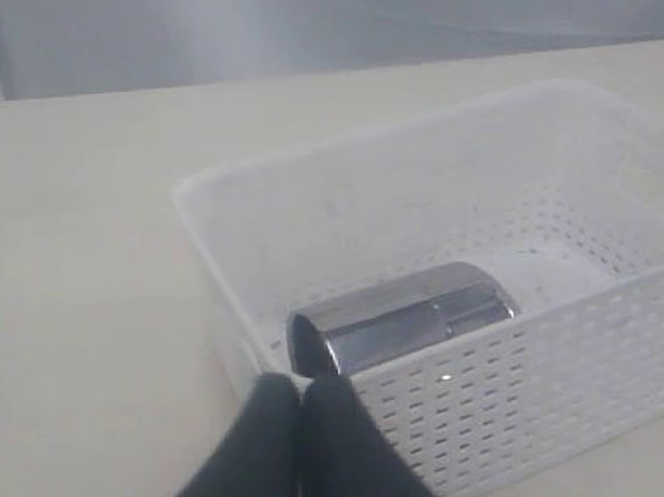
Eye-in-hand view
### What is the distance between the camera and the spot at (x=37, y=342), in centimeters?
Roughly 41.9 cm

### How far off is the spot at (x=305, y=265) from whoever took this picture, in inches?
Roughly 16.5 in

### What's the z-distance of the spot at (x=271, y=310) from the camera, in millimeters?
Roughly 423 mm

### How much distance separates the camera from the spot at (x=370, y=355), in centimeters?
Roughly 34.5 cm

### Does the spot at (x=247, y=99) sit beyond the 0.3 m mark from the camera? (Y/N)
Y

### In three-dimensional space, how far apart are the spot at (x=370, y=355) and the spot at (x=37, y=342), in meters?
Roughly 0.177 m

